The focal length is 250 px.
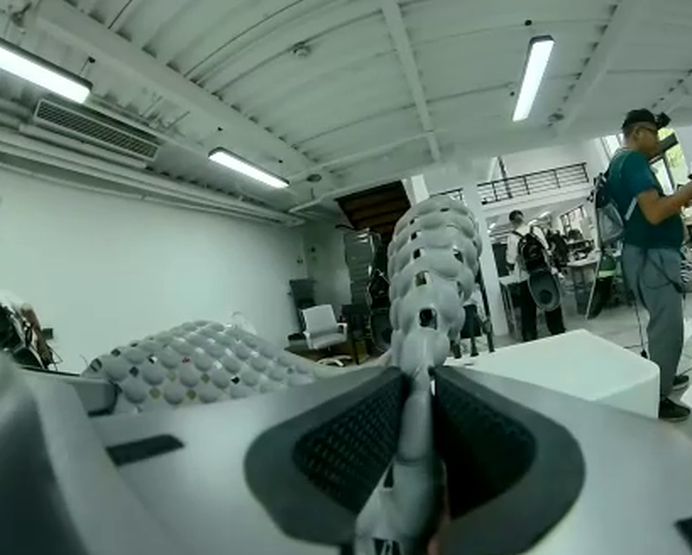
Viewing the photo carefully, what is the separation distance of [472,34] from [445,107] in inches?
39.89

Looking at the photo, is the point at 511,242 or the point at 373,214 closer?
the point at 511,242

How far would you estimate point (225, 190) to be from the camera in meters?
3.898

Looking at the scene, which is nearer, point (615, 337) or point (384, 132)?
point (615, 337)

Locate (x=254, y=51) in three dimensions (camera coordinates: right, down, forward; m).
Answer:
(-0.785, -1.588, 1.487)

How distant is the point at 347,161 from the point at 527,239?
2.657 m

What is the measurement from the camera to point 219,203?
336.7 centimetres

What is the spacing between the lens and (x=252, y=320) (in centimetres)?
419.7

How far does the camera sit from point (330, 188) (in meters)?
4.095

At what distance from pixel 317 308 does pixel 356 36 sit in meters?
3.392

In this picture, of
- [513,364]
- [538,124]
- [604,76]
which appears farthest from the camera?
[538,124]

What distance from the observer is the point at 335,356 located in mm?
3928

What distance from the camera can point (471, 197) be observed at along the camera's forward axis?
318.1 centimetres

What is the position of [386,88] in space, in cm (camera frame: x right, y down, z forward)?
(29.1, -176.7, 200.6)

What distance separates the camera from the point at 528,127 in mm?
2588

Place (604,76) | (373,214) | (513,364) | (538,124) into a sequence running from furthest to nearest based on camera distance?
(373,214) → (538,124) → (604,76) → (513,364)

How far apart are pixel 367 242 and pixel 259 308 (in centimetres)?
209.4

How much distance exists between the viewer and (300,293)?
5.105m

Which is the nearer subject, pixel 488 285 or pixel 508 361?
pixel 508 361

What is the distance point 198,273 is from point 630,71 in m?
5.961

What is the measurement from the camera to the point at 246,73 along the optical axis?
170.6 cm

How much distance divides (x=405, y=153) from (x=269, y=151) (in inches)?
73.10

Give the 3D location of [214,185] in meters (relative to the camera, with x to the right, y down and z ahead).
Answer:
(-2.019, -1.293, 3.657)
